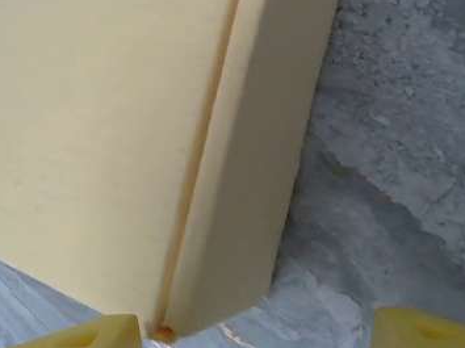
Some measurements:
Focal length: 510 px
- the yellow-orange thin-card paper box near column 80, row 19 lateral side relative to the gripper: left
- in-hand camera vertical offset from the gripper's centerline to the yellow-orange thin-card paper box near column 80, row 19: 2 inches up
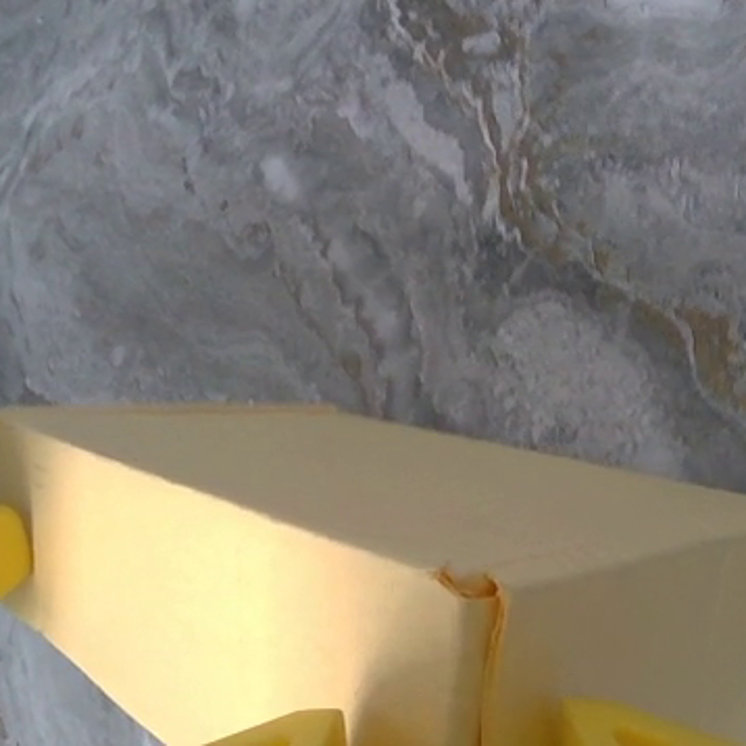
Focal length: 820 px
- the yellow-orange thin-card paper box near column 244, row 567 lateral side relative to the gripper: left
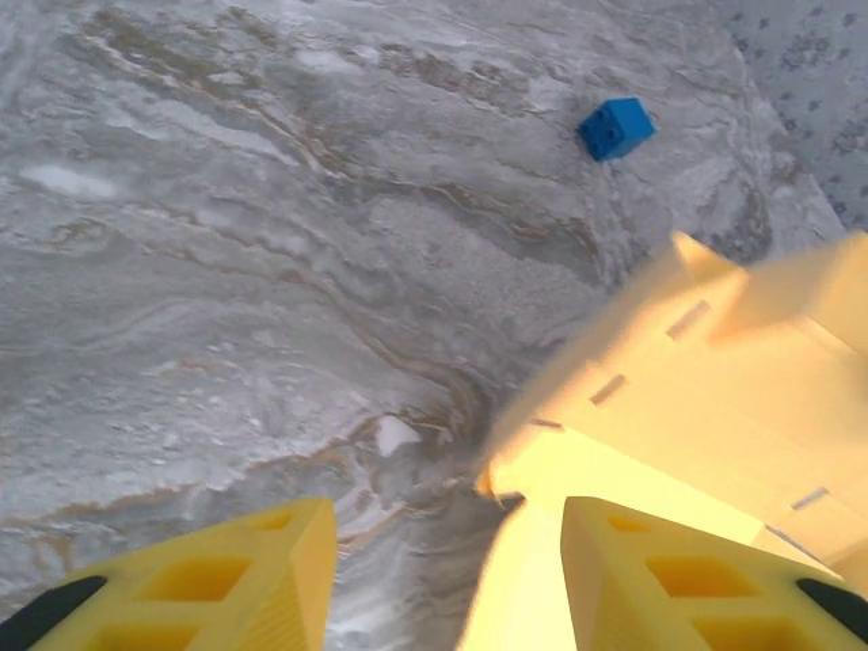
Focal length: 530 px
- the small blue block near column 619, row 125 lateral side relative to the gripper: right
